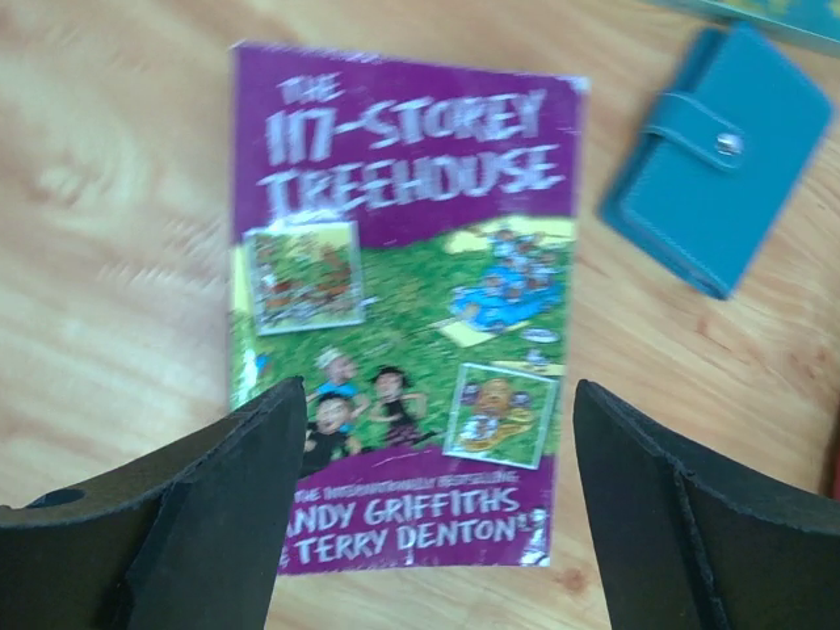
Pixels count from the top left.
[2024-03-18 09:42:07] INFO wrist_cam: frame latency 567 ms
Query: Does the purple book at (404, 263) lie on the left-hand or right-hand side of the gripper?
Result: Left.
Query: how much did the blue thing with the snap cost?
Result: can't tell from a photo
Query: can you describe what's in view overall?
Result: a purple and green paperback with cartoon art lies on a light wood-look surface, between two dark gripper fingers at the bottom. to its right is a blue wallet-like item with a snap strap. bits of other things show at the top right corner and the right edge.
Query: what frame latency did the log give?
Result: 567 ms
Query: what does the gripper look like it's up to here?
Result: probably reaching for a book
